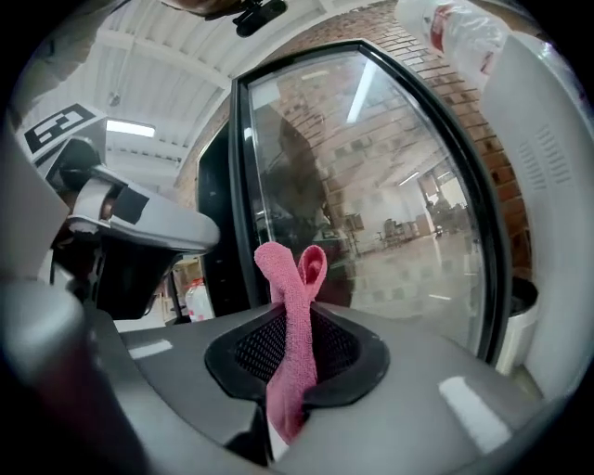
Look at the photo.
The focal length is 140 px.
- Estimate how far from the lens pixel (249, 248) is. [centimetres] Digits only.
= 17.6
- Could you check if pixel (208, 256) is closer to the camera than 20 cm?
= no
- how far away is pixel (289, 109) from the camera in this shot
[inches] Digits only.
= 26.1
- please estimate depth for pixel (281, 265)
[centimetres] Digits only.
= 10.3
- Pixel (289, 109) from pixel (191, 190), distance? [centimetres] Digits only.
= 162.6
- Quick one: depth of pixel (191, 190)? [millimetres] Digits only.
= 1546
